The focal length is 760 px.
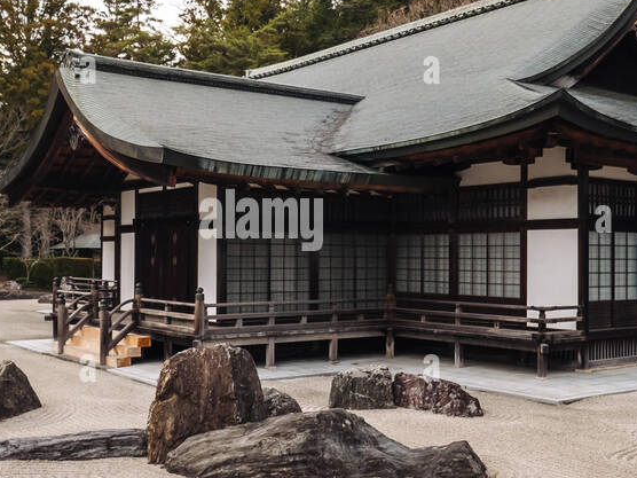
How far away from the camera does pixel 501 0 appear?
20.6 m

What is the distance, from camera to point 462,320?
1432 centimetres

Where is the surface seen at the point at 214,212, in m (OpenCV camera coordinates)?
(-1.90, -0.47, 13.66)

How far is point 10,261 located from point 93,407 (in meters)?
30.0

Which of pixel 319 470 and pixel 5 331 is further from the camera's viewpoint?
pixel 5 331

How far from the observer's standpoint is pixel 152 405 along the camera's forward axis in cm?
759

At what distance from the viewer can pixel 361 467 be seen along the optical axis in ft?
22.6

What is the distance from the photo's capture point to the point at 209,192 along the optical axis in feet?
45.7

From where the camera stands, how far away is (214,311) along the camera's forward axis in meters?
13.4

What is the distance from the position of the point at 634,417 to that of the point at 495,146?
16.2 feet

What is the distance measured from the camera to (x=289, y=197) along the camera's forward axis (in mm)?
14542

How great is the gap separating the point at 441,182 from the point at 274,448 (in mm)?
8908

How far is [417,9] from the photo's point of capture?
3926 cm

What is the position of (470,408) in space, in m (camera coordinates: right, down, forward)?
(1.90, 2.15, 9.67)

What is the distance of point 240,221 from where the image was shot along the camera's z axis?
45.6 ft

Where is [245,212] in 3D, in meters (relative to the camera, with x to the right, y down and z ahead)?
(-1.37, -0.48, 13.95)

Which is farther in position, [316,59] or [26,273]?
[26,273]

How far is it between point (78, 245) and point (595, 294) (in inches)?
665

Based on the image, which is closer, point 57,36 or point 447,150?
point 447,150

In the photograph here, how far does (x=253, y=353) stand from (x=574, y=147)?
6746 millimetres

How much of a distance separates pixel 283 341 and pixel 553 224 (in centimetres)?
512

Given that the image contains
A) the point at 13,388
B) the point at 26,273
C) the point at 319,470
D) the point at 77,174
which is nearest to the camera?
the point at 319,470

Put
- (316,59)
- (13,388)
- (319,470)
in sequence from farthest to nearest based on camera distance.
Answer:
(316,59)
(13,388)
(319,470)
